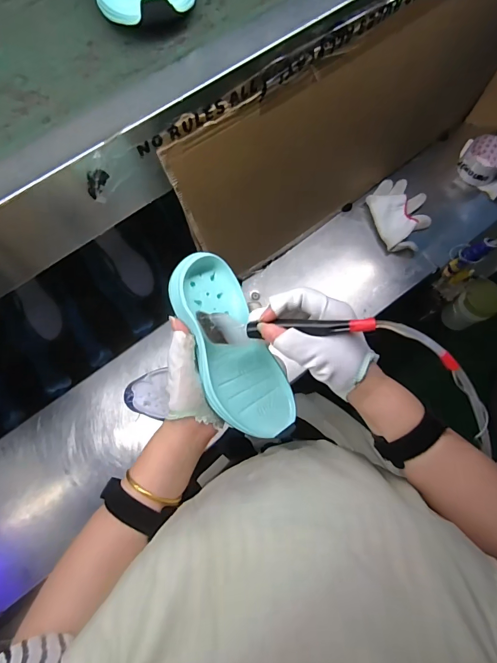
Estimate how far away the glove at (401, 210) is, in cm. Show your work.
Edge pixels: (391, 179), (391, 252)
True span ≈ 14.8 cm
Apparent span = 252 - 179 = 73 px
Focal length ≈ 360 px
Depth = focal length × true span / apparent span = 360 × 14.8 / 73 = 73.0 cm
